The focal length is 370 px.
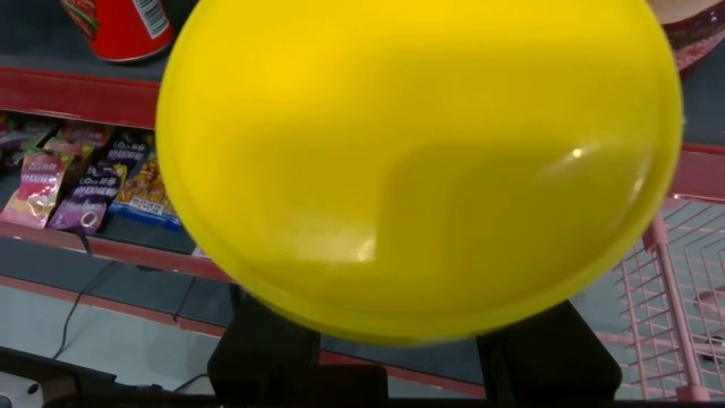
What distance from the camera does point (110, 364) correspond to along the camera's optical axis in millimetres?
1077

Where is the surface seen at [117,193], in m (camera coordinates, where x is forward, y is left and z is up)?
(0.729, 0.471, 0.025)

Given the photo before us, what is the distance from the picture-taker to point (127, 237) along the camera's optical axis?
0.702 metres

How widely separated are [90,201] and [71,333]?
63.6 cm

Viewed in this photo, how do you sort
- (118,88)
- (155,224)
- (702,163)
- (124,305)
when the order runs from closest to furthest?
(702,163), (118,88), (155,224), (124,305)

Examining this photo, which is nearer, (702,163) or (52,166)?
(702,163)

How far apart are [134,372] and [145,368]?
32mm

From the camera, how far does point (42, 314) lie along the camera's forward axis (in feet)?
3.768

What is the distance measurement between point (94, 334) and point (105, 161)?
0.620m

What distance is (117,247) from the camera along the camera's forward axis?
0.708 meters

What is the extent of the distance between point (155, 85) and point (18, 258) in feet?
4.066

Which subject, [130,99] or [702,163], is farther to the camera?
[130,99]

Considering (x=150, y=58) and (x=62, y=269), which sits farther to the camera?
(x=62, y=269)

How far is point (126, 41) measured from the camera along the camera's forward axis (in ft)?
0.902

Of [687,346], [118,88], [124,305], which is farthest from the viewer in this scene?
[124,305]

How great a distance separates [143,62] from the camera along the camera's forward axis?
12.20 inches

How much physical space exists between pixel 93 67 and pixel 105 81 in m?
0.024

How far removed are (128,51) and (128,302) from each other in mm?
987

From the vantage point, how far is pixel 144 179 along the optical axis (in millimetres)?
730

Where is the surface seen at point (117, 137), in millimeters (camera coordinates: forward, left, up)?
(828, 535, 151)

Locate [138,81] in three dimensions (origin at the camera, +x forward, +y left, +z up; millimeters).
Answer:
(301, 178, 101)

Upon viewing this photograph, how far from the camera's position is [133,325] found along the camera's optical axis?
110.6 cm

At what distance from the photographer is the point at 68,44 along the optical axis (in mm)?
339
